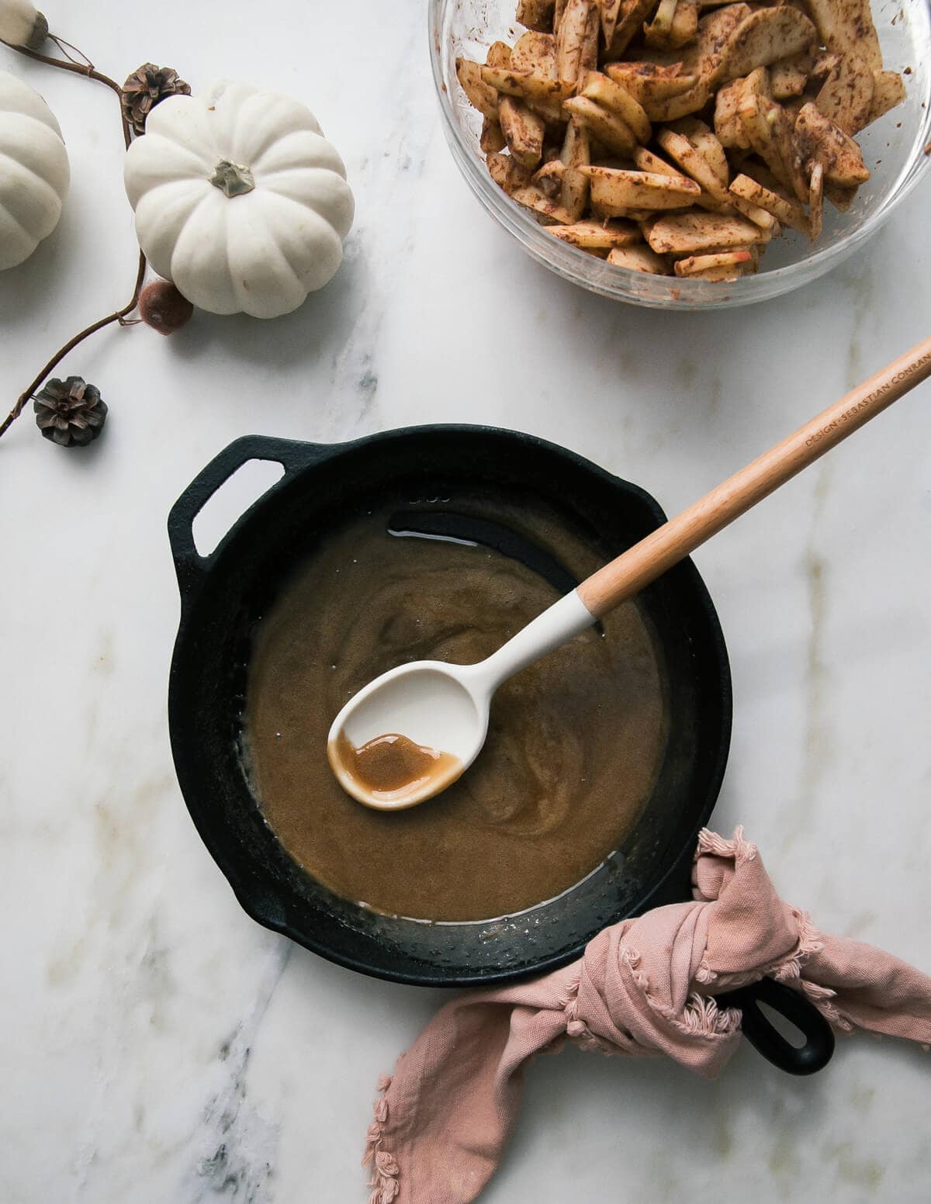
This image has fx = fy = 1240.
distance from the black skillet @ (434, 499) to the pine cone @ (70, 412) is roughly 7.2 inches
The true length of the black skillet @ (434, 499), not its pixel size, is 16.1 inches.
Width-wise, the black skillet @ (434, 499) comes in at 10.9 inches.
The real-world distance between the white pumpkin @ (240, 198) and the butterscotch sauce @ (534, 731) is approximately 11.3 inches.
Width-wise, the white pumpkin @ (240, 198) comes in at 4.4 inches.
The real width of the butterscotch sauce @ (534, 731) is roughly 8.1 inches.
